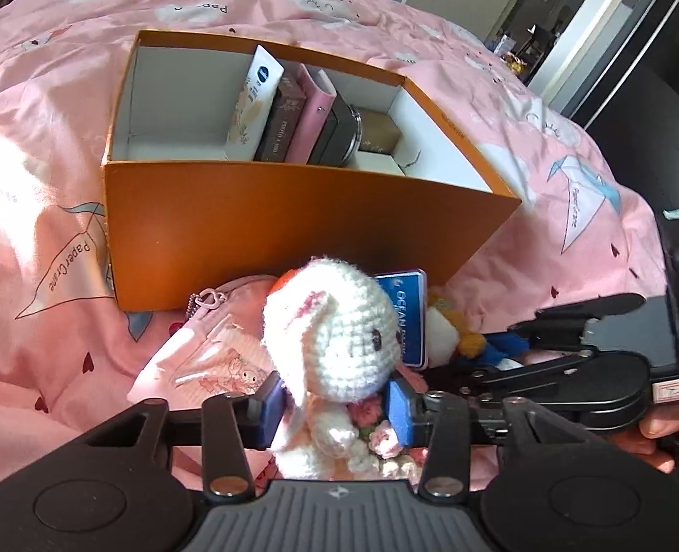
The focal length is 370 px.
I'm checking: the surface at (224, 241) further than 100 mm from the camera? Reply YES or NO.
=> YES
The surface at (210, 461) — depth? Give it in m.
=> 0.066 m
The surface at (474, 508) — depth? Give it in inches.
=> 2.1 in
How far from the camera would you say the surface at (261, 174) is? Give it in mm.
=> 169 mm
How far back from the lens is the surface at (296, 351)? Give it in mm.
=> 127 mm
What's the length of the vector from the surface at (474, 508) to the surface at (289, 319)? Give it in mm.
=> 94 mm
